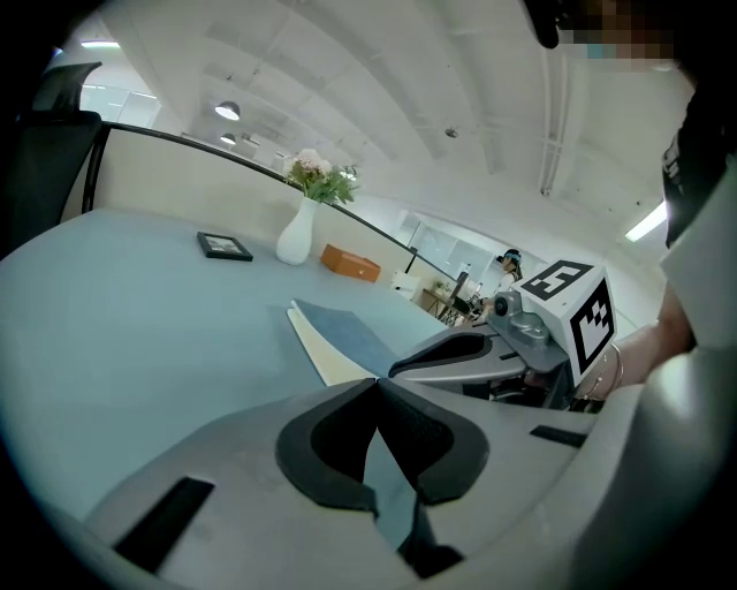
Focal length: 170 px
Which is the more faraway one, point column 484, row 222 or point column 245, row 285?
point column 484, row 222
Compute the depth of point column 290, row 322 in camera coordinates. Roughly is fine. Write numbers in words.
twenty-five centimetres
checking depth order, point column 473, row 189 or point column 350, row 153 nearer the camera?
point column 473, row 189
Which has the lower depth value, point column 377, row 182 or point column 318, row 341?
point column 318, row 341
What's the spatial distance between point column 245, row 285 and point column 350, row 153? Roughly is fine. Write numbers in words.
five hundred fifty-eight centimetres
